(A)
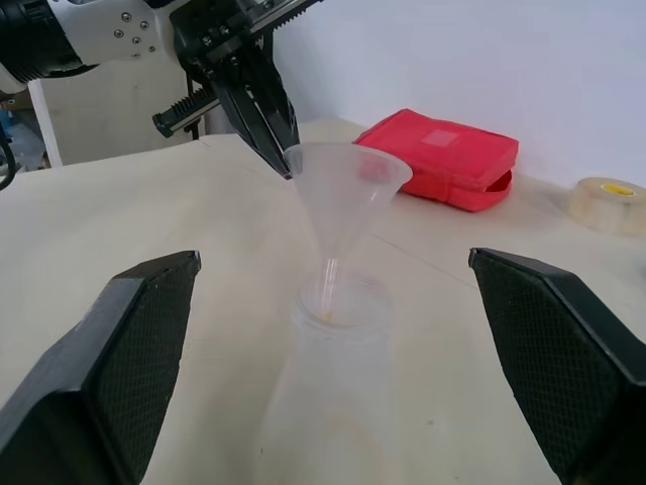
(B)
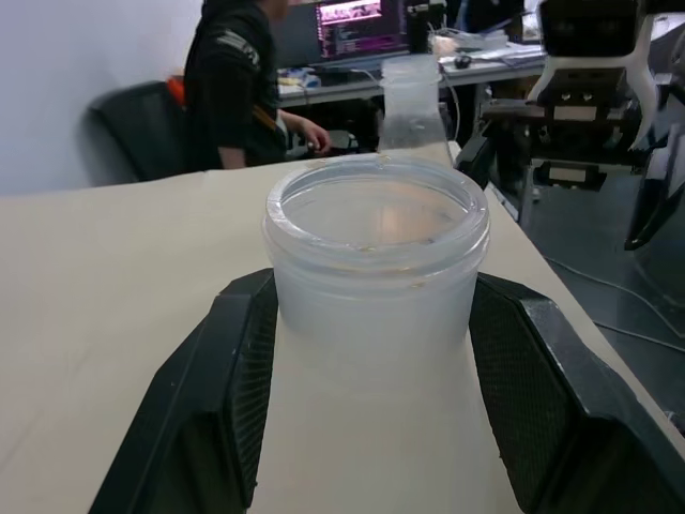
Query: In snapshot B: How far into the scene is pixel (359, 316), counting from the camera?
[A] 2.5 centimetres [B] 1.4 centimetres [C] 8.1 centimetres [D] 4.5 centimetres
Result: C
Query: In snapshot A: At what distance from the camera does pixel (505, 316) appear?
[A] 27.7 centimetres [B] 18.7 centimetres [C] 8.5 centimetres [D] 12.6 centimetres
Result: C
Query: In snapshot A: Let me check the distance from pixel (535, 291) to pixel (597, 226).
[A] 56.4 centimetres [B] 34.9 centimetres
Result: A
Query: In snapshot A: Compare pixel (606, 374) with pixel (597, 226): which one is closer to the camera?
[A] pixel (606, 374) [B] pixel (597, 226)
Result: A
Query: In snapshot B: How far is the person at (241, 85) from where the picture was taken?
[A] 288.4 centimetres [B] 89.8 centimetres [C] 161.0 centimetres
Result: B
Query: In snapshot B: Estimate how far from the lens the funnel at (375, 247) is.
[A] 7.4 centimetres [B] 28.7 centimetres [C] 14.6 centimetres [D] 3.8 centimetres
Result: A
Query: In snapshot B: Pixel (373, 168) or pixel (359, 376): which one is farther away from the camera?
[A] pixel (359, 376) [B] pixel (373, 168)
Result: B
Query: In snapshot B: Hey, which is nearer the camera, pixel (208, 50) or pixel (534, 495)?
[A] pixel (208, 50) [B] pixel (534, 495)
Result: B
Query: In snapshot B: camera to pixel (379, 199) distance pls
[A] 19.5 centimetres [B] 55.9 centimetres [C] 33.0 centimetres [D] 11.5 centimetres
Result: D
